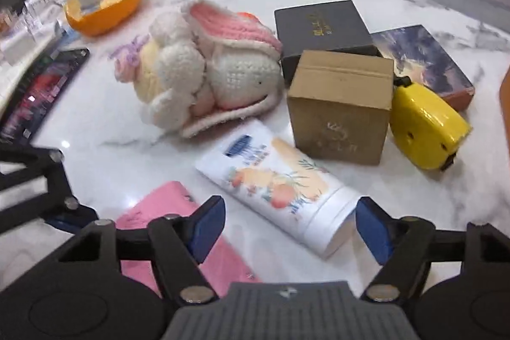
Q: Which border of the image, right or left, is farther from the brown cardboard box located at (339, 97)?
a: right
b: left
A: b
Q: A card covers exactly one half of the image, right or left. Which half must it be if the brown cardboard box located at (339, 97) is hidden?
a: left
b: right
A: b
